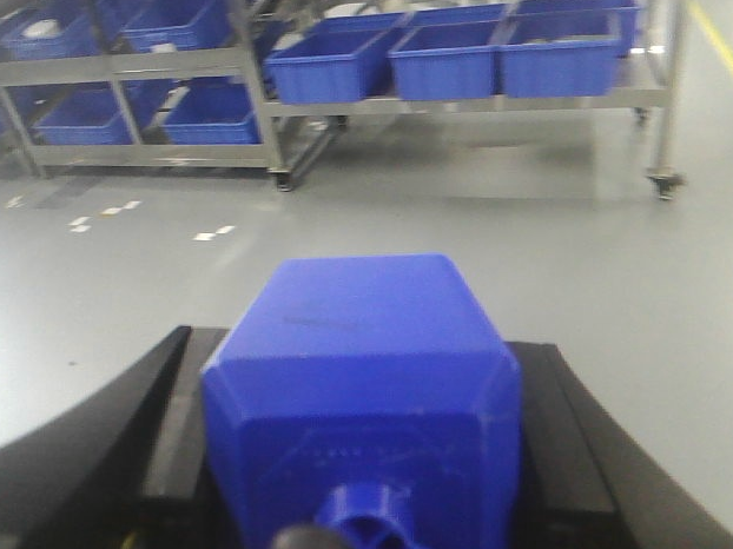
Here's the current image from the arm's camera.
What's the distance to the surface at (496,30) from the camera position? about 2.01 metres
Which of the surface at (244,194) and the surface at (721,167) is at the greater distance from the camera? the surface at (244,194)
Quick one: the surface at (39,469) or the surface at (685,325), which is farther out from the camera? the surface at (685,325)
